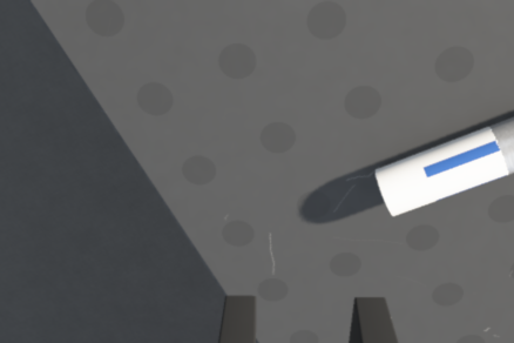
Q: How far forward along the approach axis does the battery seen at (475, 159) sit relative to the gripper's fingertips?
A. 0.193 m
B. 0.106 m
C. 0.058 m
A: B.
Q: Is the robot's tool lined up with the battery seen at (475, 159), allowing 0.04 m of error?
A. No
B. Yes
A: A.
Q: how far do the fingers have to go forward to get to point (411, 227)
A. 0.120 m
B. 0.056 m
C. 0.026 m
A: A.
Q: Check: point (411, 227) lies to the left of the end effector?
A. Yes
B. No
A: B.
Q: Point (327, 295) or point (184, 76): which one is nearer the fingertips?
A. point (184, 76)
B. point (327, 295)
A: A.
